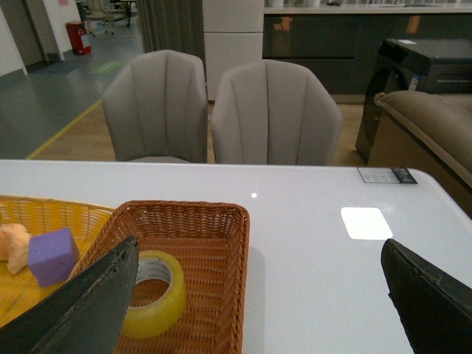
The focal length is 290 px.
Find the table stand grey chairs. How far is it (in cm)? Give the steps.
Pixel: (222, 110)
Endpoints: (212, 111), (341, 113)
Size in the image = √((341 - 212)² + (113 - 111)²) = 129 px
True size ≈ 41.3 cm
Distance from the camera = focal length · true size / size in the image = 290 · 41.3 / 129 = 92.8 cm
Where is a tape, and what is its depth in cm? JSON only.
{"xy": [153, 293], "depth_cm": 45.6}
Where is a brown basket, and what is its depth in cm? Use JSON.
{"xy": [214, 214], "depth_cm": 54.3}
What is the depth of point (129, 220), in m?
0.55
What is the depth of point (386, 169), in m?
0.82
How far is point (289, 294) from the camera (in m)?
0.47
